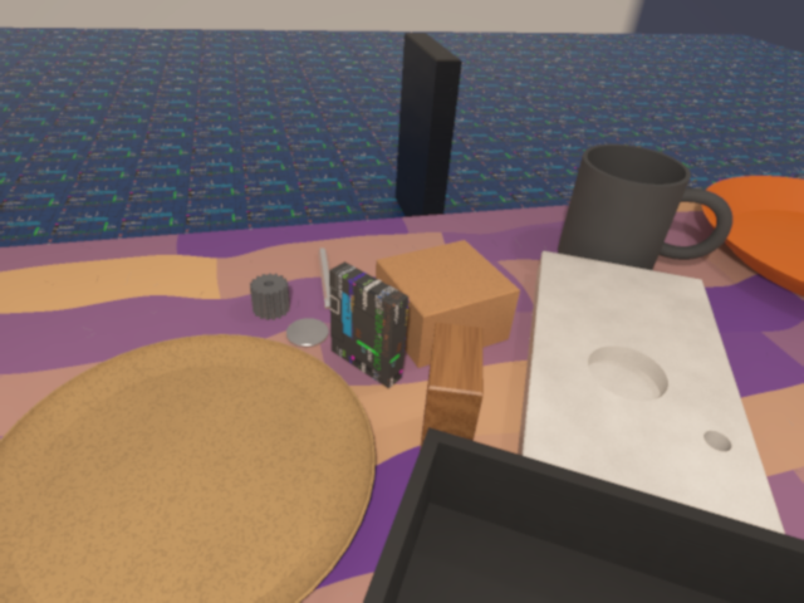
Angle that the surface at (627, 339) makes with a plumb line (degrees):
90 deg
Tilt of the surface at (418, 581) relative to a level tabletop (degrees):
0 deg
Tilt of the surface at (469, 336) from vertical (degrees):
90 deg
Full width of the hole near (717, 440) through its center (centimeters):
1.2 centimetres
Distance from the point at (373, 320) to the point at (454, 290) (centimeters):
5.5 centimetres
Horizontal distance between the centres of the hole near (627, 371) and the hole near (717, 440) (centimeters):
5.2 centimetres
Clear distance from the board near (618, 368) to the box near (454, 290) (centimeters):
1.3 centimetres
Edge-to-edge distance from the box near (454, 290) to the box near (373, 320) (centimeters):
1.2 centimetres
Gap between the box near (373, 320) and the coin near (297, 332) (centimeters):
0.9 centimetres
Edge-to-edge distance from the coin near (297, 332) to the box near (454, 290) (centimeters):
3.4 centimetres
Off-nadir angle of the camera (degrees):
53 deg
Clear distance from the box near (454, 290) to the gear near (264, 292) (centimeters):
5.3 centimetres
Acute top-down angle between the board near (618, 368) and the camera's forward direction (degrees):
12 deg
